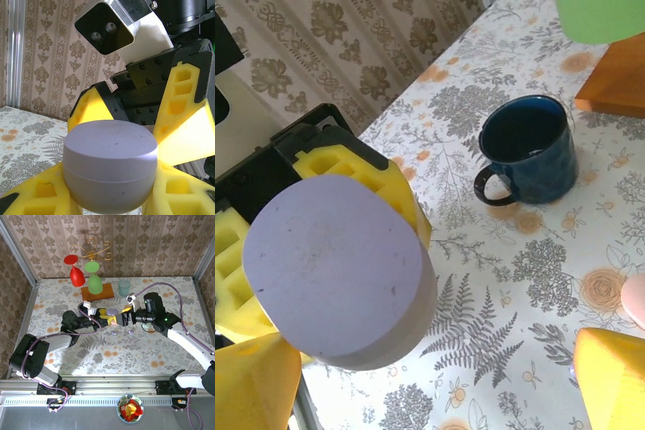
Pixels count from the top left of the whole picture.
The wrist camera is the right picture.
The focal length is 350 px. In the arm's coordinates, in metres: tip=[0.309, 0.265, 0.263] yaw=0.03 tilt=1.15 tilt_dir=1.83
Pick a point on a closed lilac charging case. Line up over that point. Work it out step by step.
Closed lilac charging case: at (337, 267)
Spot straight below the gripper: (437, 347)
Gap right in the image ≈ -0.014 m
Gap up in the image ≈ 0.014 m
Image right, in the arm's axes = (cos(yaw), sin(yaw)) = (cos(0.03), sin(0.03)) = (1.000, 0.030)
Image up, in the arm's axes = (-sin(yaw), cos(yaw)) = (-0.030, 1.000)
Move = gap right * image right + gap up * image up = -0.014 * (1.000, 0.030) + 0.014 * (-0.030, 1.000) = (-0.014, 0.014) m
Goal = tip + move = (0.309, 0.265) + (-0.014, 0.014) = (0.295, 0.279) m
Distance to move = sqrt((-0.014)^2 + 0.014^2) = 0.01980 m
Lined up to begin with (within 0.02 m)? 0.01980 < 0.02, so yes
